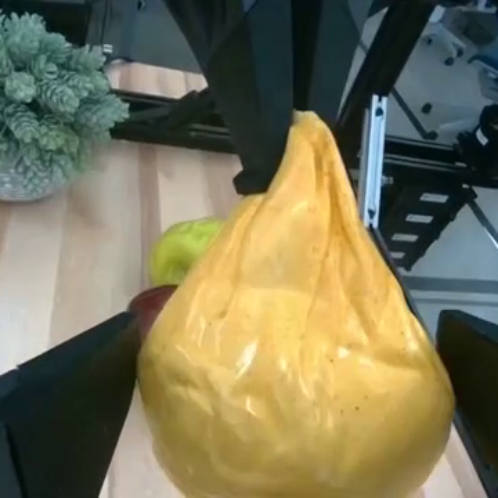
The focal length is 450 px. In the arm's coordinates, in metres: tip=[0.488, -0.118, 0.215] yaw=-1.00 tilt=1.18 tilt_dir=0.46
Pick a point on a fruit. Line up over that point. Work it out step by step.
Fruit: pixel (293, 352)
Going straight down, the gripper lands at: (296, 331)
Offset right in the picture ≈ -0.009 m
Offset up in the picture ≈ -0.021 m
Picture right, in the arm's axes = (cos(yaw), sin(yaw)) = (cos(-1.00), sin(-1.00)) = (0.540, -0.841)
Picture up, in the arm's axes = (-sin(yaw), cos(yaw)) = (0.841, 0.540)
Move = offset right · picture right + offset up · picture up = -0.009 · (0.540, -0.841) + (-0.021) · (0.841, 0.540) = (-0.023, -0.004) m
New position = tip + move = (0.488, -0.118) + (-0.023, -0.004) = (0.465, -0.122) m
Distance to move = √((-0.023)² + (-0.004)²) = 0.023 m
Lined up before moving (within 0.02 m)? 0.023 ≥ 0.02, so no
